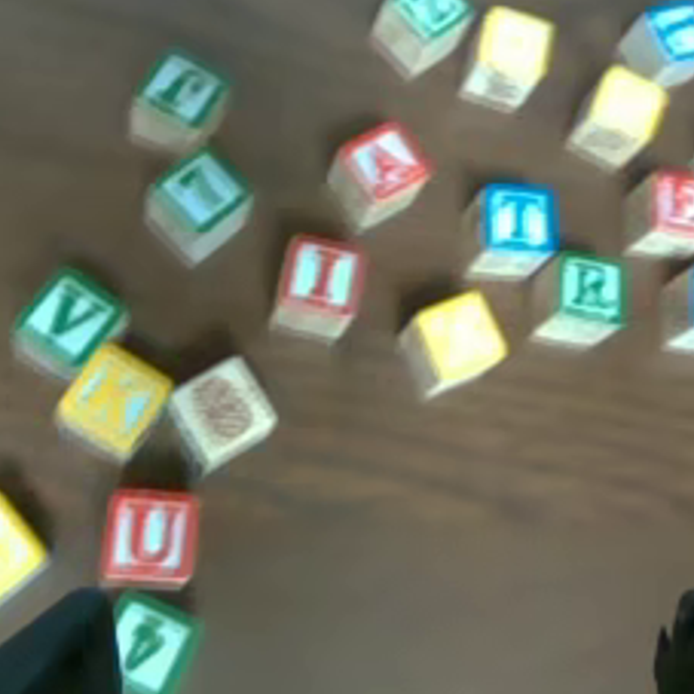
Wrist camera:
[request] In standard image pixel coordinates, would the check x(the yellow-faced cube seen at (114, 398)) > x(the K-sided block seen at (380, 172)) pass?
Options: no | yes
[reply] no
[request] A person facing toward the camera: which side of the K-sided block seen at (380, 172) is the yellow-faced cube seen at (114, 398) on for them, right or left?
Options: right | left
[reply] right
